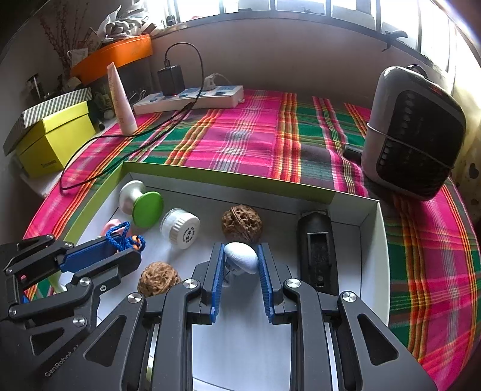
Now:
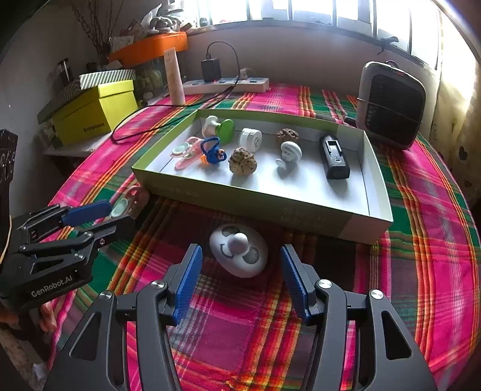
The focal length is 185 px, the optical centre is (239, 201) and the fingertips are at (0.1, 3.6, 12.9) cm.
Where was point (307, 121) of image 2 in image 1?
[280, 183]
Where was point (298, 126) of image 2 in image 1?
[264, 193]
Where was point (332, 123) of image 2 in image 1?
[325, 179]
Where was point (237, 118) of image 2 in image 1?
[172, 177]
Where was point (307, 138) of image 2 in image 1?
[280, 209]
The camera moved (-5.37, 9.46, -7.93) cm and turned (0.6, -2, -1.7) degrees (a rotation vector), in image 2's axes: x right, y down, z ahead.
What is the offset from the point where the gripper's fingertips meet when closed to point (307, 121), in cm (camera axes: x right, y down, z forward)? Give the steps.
Match in image 1: (280, 183)
Lens distortion: too large to triangulate
Estimated depth ≈ 21.1 cm
Right of the camera ≈ 8.8 cm
Down from the camera ≈ -10.4 cm
From the fingertips = (right, down, depth) - fingertips = (8.8, -10.4, 21.1) - (0.1, 3.6, 12.9) = (8.7, -14.0, 8.2) cm
Would closing now pinch that exact spot? no
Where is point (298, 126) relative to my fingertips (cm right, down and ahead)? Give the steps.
Match in image 1: (264, 193)
Lens distortion: too large to triangulate
Estimated depth ≈ 22.1 cm
Right of the camera ≈ 7.8 cm
Down from the camera ≈ -9.9 cm
From the fingertips = (right, down, depth) - fingertips = (7.8, -9.9, 22.1) - (0.1, 3.6, 12.9) = (7.7, -13.5, 9.2) cm
Would closing now pinch that exact spot? no
